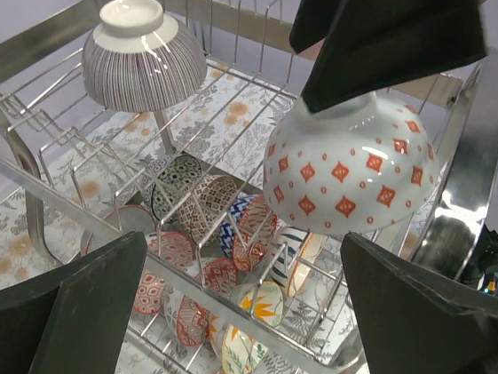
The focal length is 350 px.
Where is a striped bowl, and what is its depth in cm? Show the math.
Pixel: (143, 57)
Endpoints: (82, 59), (201, 48)
Span in pixels = √((201 − 82)² + (59 − 48)²) = 120 px
Physical span ≈ 10.1 cm
Distance from the camera = focal length × physical span / span in pixels = 350 × 10.1 / 120 = 29.5 cm
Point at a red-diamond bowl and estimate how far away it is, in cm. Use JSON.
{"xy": [351, 173], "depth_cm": 18.8}
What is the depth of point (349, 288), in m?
0.140
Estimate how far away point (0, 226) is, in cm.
61.1
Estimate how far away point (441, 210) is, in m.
0.148
